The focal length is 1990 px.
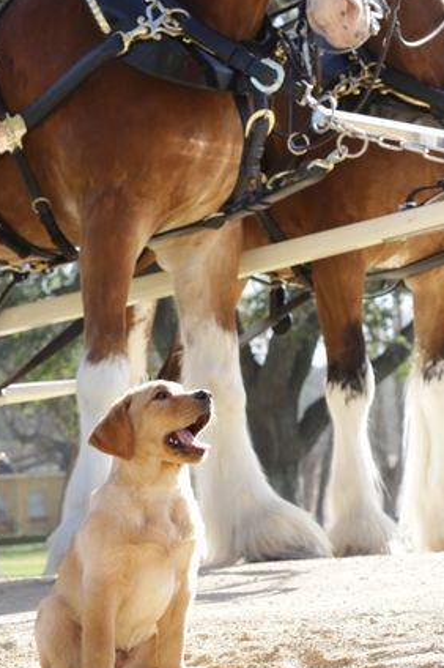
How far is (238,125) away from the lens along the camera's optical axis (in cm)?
710

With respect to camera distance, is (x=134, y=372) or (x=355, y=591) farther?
(x=134, y=372)

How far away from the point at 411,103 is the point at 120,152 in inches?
75.3

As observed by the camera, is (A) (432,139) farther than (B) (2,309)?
No

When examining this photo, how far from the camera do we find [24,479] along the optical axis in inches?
2122

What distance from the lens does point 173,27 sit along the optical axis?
692 cm

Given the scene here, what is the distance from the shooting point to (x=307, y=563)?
776 cm

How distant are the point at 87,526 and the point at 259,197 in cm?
247

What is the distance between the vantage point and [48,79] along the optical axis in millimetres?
7226

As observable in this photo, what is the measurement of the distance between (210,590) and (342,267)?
1.91 m

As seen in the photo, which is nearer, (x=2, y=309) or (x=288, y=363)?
(x=2, y=309)

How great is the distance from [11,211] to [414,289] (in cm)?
223

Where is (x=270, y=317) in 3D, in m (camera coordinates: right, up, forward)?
(0.24, 0.08, 9.75)

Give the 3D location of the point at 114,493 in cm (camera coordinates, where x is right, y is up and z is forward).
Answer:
(-29, -42, 528)

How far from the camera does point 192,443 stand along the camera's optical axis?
5154 mm

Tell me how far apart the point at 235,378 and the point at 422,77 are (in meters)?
1.60

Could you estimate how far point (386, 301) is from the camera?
24.0 meters

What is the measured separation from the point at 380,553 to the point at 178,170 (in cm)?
226

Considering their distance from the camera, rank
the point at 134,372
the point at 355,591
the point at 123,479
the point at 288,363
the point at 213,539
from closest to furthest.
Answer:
the point at 123,479 < the point at 355,591 < the point at 213,539 < the point at 134,372 < the point at 288,363

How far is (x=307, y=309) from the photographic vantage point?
21.4 meters

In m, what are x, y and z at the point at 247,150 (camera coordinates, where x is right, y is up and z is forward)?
(0.09, 0.66, 7.15)

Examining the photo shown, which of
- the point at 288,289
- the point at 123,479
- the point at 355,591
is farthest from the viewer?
the point at 288,289

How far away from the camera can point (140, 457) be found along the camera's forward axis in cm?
521
